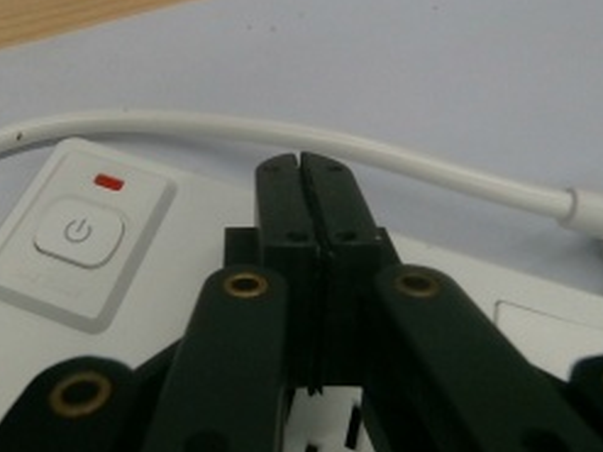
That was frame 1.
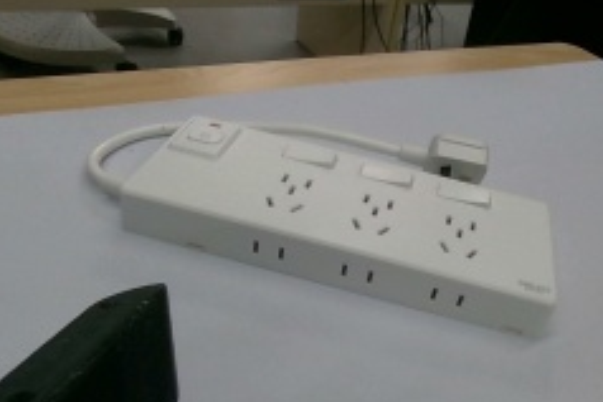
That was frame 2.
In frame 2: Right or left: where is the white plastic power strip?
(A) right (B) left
(A)
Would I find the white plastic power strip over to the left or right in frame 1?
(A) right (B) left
(B)
